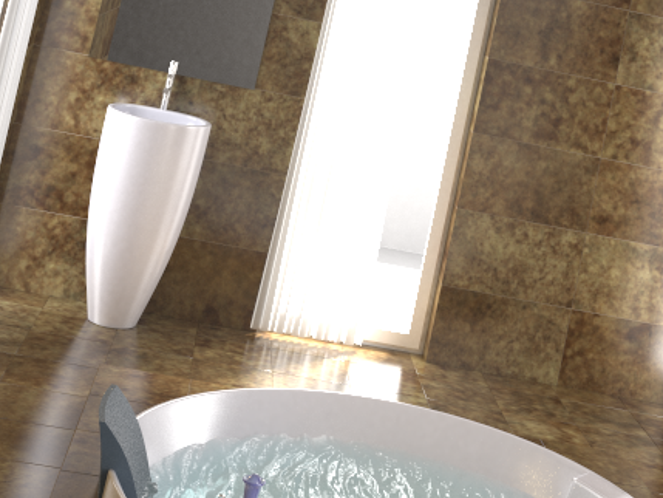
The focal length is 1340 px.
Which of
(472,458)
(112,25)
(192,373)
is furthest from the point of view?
(112,25)

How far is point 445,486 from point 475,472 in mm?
214

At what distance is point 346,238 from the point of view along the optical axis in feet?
21.2

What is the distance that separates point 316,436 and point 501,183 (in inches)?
72.1

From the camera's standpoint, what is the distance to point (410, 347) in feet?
22.1

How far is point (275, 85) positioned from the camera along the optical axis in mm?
6347

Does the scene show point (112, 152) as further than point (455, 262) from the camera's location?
No

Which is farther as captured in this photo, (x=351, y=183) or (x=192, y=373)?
(x=351, y=183)

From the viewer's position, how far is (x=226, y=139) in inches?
252

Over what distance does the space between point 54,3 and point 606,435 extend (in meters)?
3.08

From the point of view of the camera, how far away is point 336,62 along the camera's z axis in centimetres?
629

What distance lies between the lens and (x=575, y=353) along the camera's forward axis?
22.0ft

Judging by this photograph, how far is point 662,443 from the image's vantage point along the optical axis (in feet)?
20.3

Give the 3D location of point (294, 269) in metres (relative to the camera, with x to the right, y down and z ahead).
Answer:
(-0.17, 0.08, 6.47)

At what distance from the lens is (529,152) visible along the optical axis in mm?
6481

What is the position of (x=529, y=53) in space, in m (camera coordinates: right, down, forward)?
(0.93, -0.89, 6.38)

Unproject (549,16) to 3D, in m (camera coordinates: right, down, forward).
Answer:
(1.03, -1.06, 6.35)

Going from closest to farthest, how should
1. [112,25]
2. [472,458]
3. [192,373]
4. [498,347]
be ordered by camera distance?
[472,458]
[192,373]
[112,25]
[498,347]

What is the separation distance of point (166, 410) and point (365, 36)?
7.19ft

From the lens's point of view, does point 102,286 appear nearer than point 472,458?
No

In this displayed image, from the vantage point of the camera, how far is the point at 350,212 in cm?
645

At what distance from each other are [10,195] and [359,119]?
160 cm

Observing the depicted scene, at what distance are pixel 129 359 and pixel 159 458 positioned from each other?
1227 millimetres
